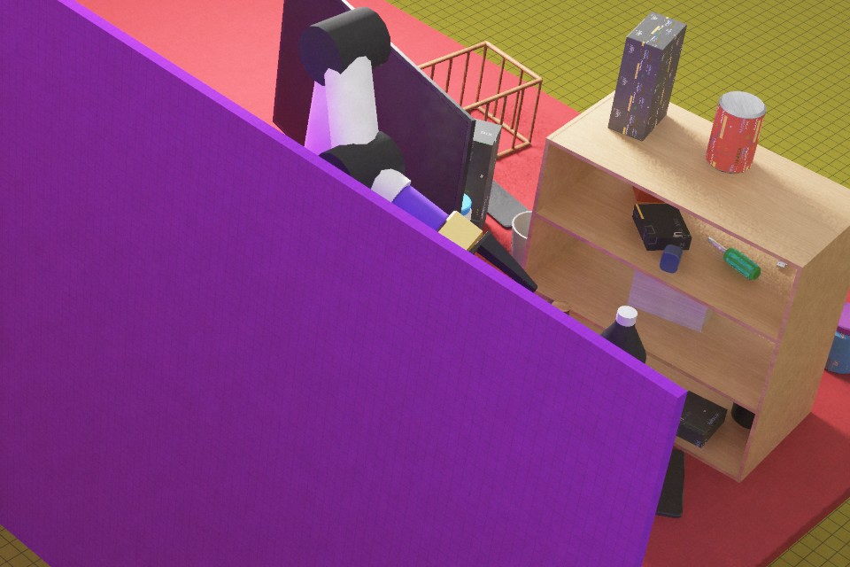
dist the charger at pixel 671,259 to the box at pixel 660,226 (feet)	0.3
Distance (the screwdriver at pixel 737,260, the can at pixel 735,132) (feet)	0.7
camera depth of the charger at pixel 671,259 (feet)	10.7
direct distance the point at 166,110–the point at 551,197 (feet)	2.2
